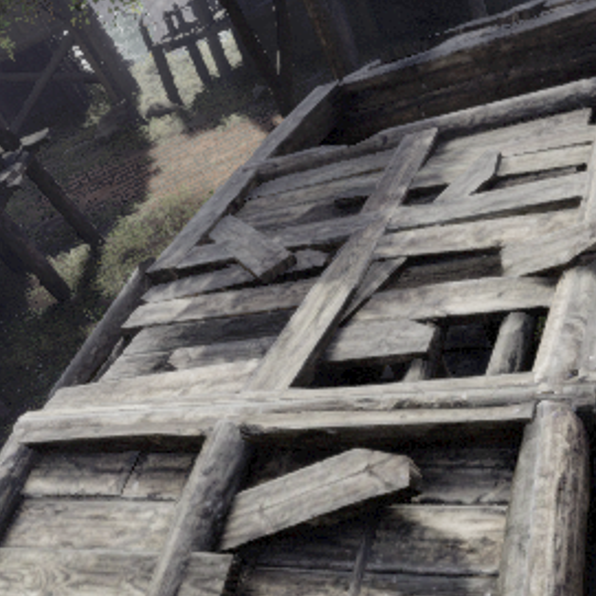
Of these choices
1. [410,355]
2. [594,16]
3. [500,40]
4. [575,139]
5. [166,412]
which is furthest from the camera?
[500,40]

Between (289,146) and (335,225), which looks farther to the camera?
(289,146)

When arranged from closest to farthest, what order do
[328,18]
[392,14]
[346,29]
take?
1. [328,18]
2. [346,29]
3. [392,14]

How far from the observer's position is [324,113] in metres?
10.6

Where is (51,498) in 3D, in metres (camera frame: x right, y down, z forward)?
(-1.88, 1.59, 5.65)

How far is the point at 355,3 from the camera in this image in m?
26.2

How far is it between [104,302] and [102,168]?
10.5 meters

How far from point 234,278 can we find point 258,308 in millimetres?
731

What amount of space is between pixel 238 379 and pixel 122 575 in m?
1.60

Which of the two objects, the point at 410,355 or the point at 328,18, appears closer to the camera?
the point at 410,355

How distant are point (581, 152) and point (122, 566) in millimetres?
5009

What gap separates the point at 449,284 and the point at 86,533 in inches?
127

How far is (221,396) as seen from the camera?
5.21m

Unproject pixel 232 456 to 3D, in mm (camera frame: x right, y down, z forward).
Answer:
(-426, 1070, 4702)

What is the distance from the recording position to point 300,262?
6.60 metres

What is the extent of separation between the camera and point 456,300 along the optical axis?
5.14 m

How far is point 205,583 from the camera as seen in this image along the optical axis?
4.04 metres

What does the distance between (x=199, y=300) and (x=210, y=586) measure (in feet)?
11.5

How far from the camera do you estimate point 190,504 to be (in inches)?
177

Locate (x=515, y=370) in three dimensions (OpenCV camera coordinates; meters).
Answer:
(1.40, 0.47, 4.36)

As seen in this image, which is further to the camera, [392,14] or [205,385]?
[392,14]

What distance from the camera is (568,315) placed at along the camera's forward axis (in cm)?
422

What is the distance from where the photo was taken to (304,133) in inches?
400
